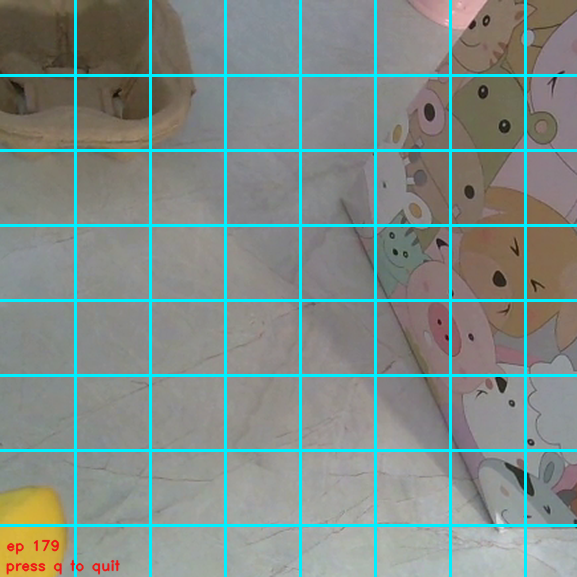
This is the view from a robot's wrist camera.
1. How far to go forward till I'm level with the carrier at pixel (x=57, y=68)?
~22.5cm.
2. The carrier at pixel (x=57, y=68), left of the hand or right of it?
Left.
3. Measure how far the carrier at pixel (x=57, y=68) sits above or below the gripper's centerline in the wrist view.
7.2cm up.
